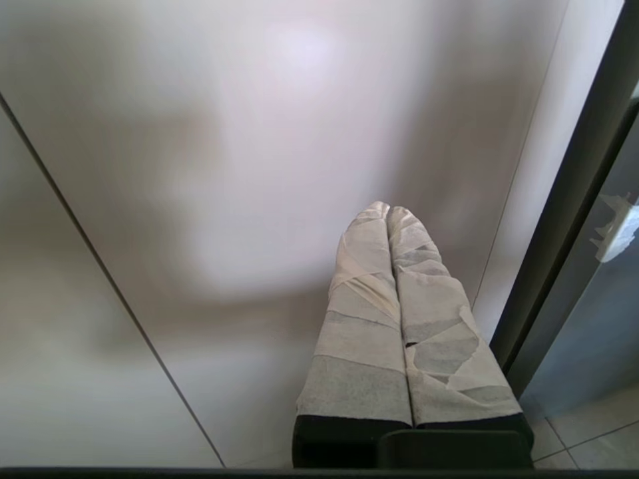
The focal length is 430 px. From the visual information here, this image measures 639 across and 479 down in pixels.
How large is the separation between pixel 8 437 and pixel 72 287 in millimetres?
293

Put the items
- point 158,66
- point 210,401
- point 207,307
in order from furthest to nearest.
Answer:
1. point 210,401
2. point 207,307
3. point 158,66

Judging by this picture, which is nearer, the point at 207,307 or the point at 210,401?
the point at 207,307

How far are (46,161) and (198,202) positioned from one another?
0.387 ft

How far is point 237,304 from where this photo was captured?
51.9cm

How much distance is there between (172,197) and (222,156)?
60mm

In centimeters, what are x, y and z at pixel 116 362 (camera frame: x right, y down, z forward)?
(-24.1, 14.7, 53.0)

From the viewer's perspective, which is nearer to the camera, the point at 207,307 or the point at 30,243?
the point at 30,243

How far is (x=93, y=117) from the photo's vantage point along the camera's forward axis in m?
0.332

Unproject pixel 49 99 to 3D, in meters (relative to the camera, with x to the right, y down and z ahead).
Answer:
(-0.187, -0.097, 0.315)

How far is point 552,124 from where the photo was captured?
47.0 cm

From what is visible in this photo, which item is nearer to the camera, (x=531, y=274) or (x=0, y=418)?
(x=0, y=418)

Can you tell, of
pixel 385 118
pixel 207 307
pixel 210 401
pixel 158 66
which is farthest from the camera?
pixel 210 401

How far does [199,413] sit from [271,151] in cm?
46.5

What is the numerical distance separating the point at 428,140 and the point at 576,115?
18.7 centimetres

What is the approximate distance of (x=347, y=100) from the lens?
37.9cm

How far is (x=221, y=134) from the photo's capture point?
36.8 cm

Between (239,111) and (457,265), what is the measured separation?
38.1 centimetres

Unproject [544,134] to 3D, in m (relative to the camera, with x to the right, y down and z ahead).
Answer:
(0.253, -0.119, 0.476)

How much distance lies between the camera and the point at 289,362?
0.641 metres

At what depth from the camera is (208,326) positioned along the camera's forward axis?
0.531 meters

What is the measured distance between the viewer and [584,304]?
599mm

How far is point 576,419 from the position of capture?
0.969m
